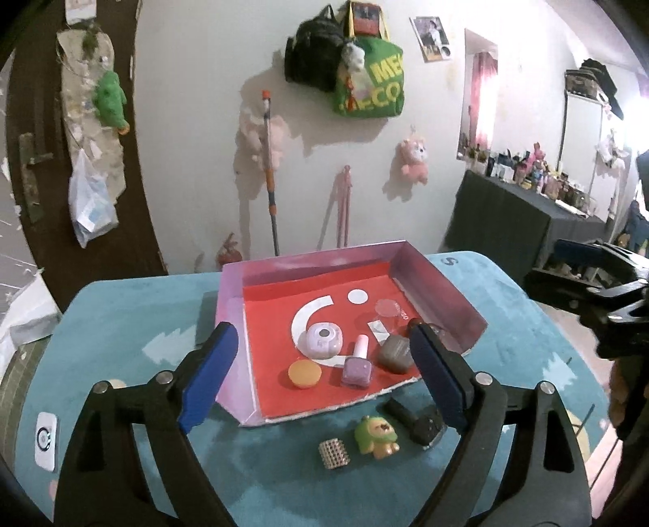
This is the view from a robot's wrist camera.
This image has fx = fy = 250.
The lilac round case — how wide is it in reality? I need it in inches. Just the number.
Answer:
1.8
What distance is the black bottle at pixel (414, 422) from the camera at? I need it in inches. Just the number.
Answer:
8.2
From the camera, how far is the grey compact? I need it in inches. Just the number.
Answer:
11.2
Who is nearer to the camera, the green toy or the pink tray?
Answer:
green toy
